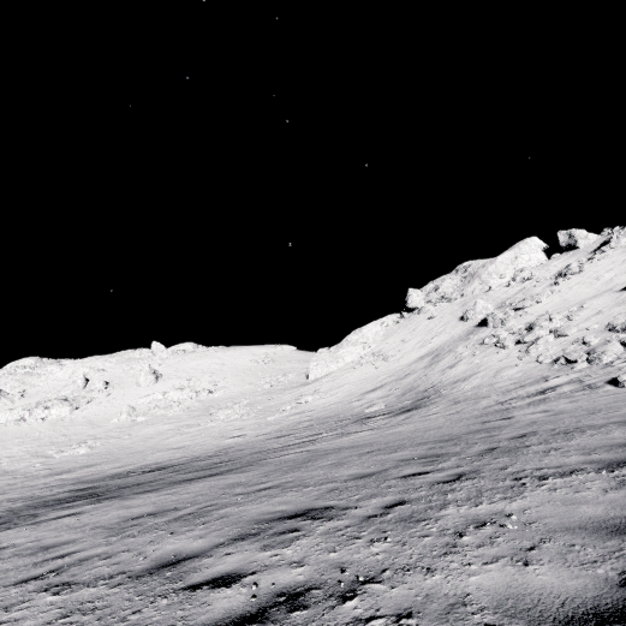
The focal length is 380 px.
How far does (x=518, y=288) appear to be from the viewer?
129ft

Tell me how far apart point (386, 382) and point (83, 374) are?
48.2 m

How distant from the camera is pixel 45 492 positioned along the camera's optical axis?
20.5 metres

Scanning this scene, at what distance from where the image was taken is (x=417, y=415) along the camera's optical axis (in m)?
20.5

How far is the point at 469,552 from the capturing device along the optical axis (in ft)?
10.8

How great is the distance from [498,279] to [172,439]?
126 ft

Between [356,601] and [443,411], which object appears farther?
[443,411]

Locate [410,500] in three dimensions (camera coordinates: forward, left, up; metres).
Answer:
(5.17, -1.26, -2.42)

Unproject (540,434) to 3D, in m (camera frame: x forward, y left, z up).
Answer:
(8.95, -5.14, -2.73)

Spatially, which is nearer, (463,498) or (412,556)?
(412,556)

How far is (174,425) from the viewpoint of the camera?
1535 inches

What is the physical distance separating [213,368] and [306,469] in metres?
49.2

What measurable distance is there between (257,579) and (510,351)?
1056 inches

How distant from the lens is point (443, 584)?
112 inches

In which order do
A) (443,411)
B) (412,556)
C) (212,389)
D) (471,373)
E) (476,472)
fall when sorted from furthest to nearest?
1. (212,389)
2. (471,373)
3. (443,411)
4. (476,472)
5. (412,556)

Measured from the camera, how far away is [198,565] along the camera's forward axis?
435 cm

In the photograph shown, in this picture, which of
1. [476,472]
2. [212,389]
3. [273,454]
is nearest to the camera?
[476,472]

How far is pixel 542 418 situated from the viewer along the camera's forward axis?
38.6 ft

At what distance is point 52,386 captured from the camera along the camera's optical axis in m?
56.0

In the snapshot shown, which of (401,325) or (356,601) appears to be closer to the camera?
(356,601)

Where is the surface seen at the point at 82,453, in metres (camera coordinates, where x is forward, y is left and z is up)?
(34.09, 20.02, -12.14)

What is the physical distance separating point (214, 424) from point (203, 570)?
113ft

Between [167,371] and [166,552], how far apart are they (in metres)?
56.4
